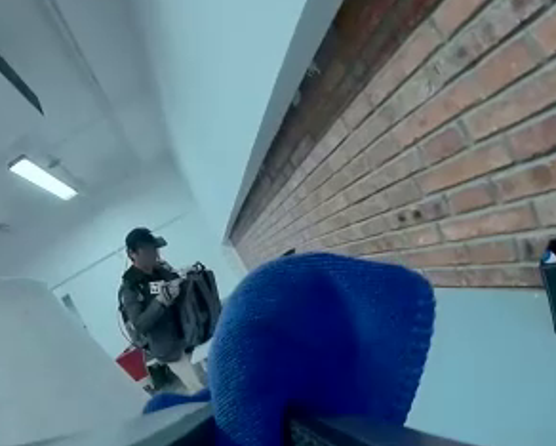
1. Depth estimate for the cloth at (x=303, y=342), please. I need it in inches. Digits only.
3.7
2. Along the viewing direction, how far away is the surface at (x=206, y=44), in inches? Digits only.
39.2
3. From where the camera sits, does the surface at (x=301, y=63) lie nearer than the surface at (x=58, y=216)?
Yes
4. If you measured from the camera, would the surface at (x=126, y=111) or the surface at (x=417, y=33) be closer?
surface at (x=417, y=33)
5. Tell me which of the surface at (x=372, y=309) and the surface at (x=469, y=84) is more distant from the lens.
surface at (x=469, y=84)
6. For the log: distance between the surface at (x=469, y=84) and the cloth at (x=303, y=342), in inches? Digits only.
21.8
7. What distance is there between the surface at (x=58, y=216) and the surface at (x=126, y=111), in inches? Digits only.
87.6
